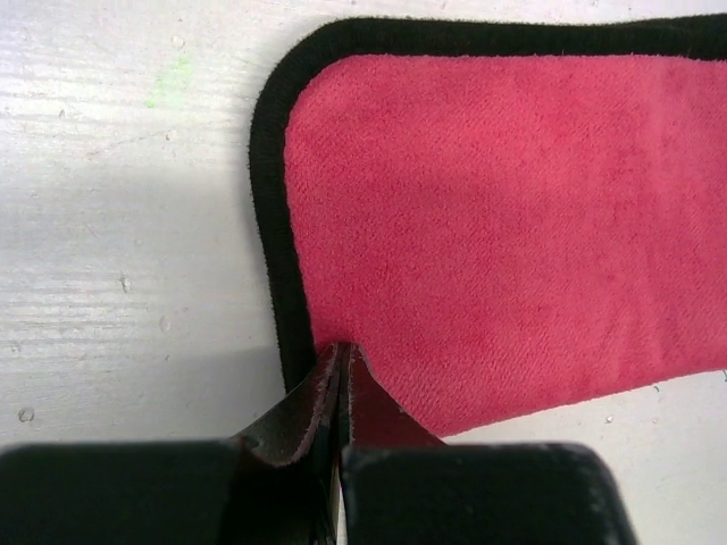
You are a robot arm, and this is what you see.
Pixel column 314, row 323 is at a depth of 14 cm.
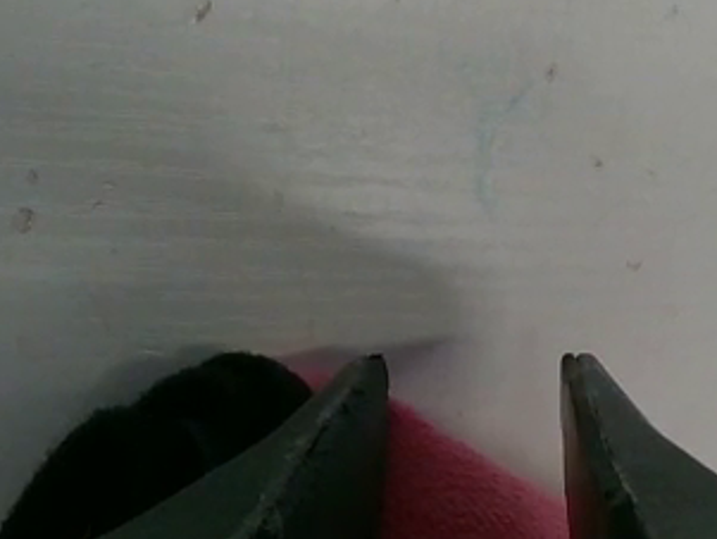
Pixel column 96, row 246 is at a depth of 13 cm.
